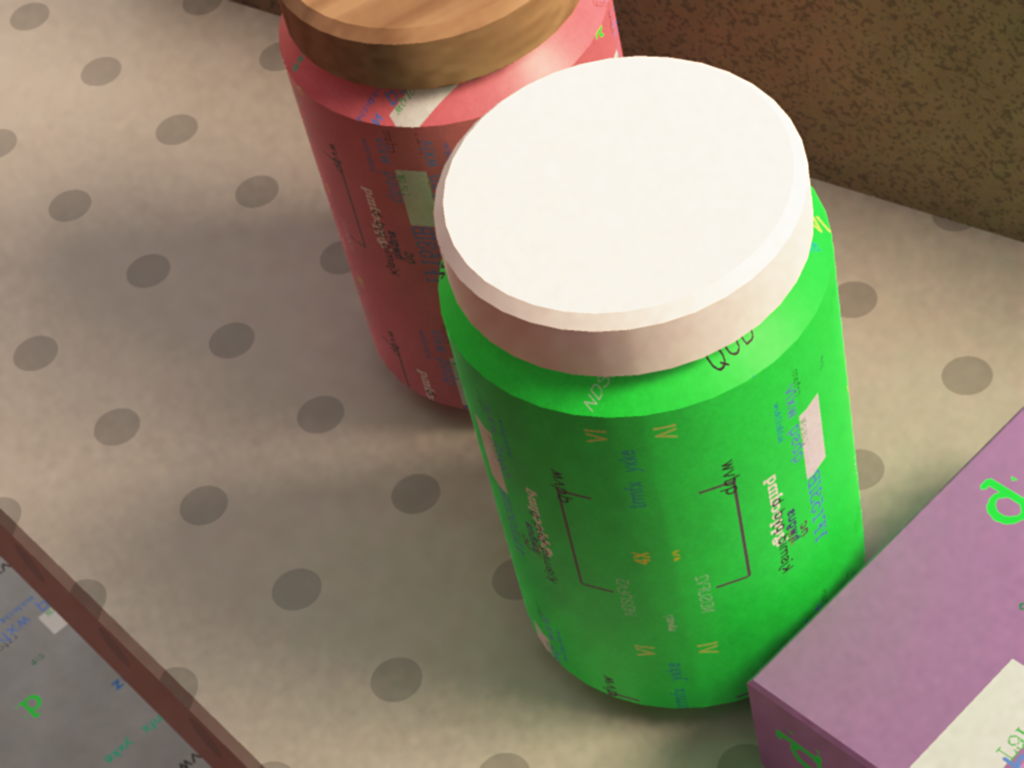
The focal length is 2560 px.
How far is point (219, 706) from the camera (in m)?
0.498
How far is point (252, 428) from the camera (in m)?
0.542
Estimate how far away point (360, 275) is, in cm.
51.5
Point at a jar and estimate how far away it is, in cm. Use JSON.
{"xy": [653, 371], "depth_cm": 40.3}
